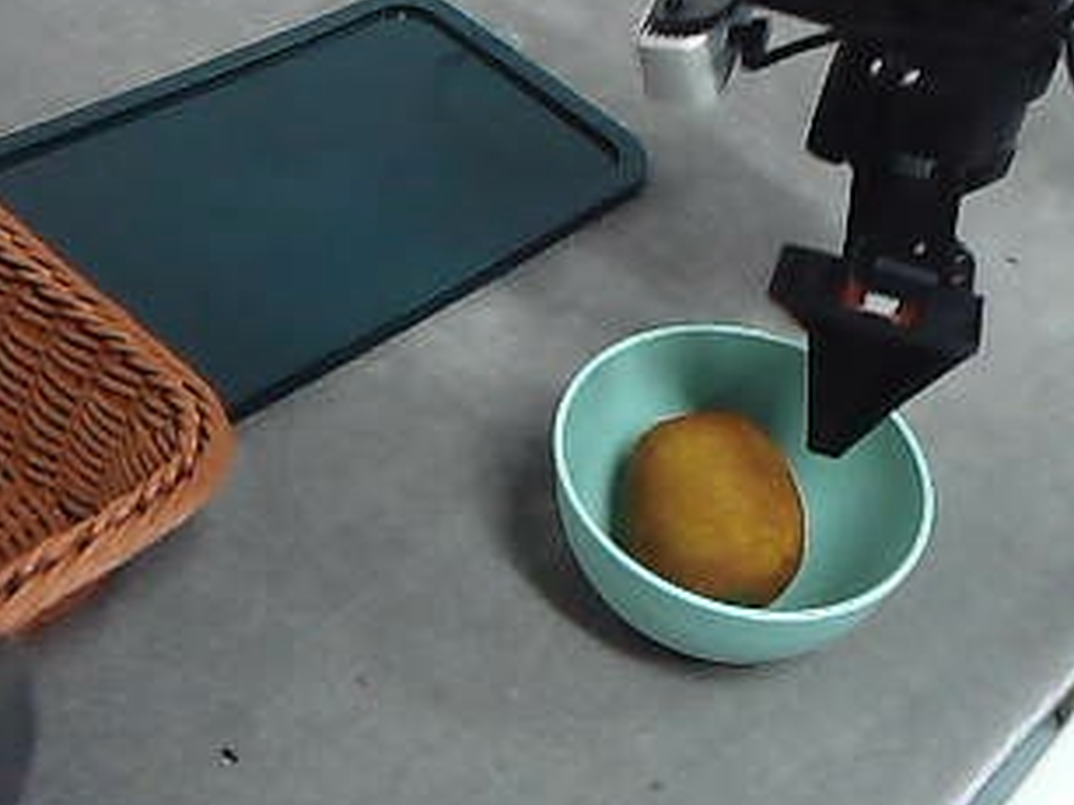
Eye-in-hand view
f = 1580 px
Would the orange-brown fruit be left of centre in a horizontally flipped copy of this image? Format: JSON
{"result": "yes"}
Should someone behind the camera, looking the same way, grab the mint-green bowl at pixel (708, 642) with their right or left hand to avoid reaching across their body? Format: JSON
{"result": "right"}
